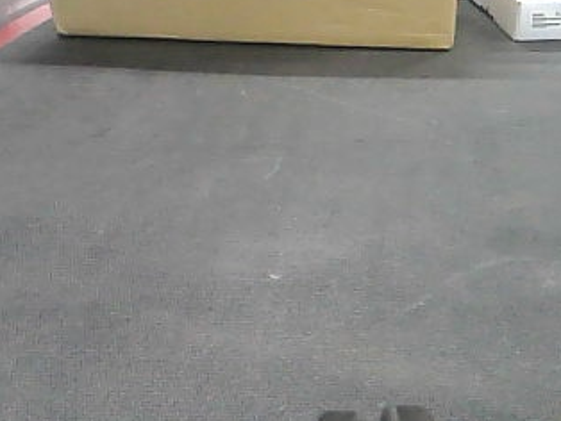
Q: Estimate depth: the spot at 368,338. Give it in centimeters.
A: Roughly 44.4cm from the viewpoint.
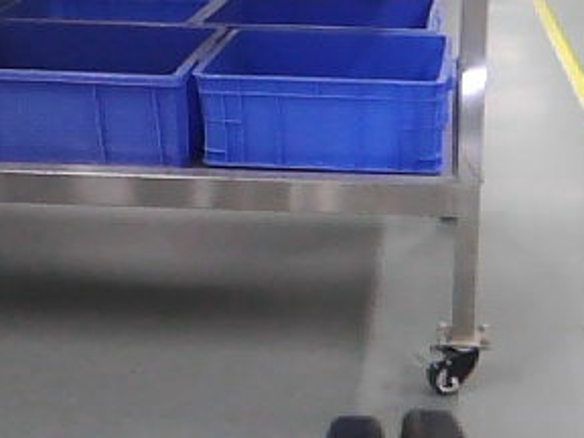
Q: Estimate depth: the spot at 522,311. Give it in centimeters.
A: Roughly 180.2cm from the viewpoint.
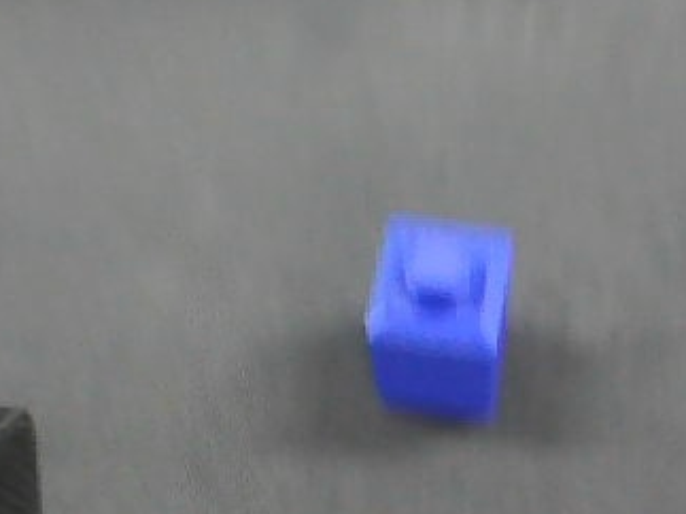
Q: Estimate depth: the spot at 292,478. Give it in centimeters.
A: Roughly 41.2cm from the viewpoint.
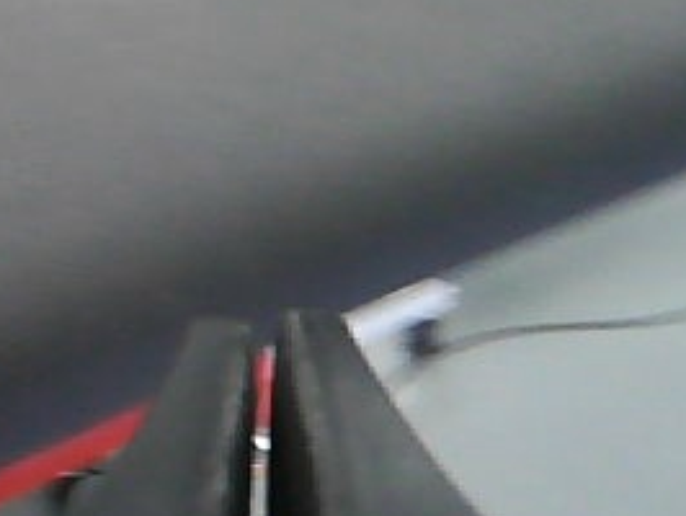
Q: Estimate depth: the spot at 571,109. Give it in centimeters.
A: Roughly 58.4cm from the viewpoint.
